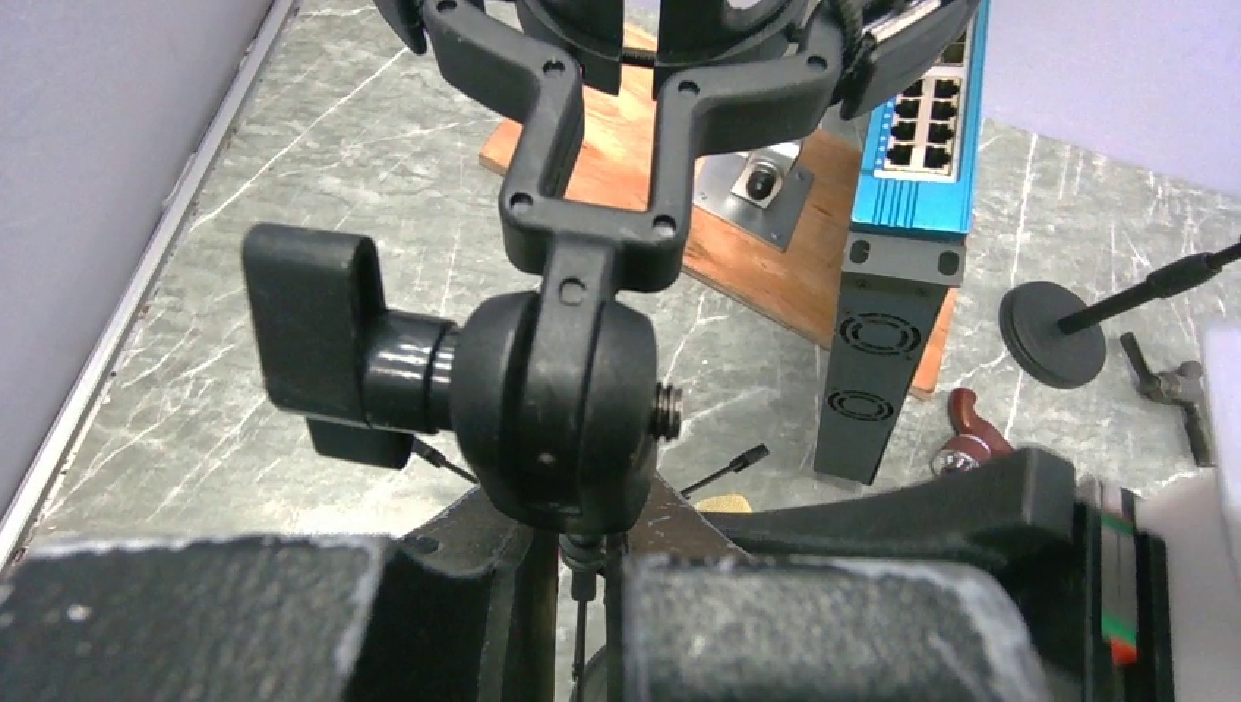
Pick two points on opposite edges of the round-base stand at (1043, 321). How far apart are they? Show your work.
Physical size ≈ 10.7 cm
Endpoints: (1022, 286), (1082, 385)
Size in pixels = √((1082 - 1022)² + (385 - 286)²) = 116 px
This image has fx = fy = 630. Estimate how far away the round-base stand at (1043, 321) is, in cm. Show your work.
Depth = focal length · physical size / size in pixels = 630 · 10.7 / 116 = 58.1 cm
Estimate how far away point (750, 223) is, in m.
0.562
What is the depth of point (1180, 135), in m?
0.703
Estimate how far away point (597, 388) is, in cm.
7.4
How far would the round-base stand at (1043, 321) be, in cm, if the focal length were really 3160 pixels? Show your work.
Depth = focal length · physical size / size in pixels = 3160 · 10.7 / 116 = 291.5 cm
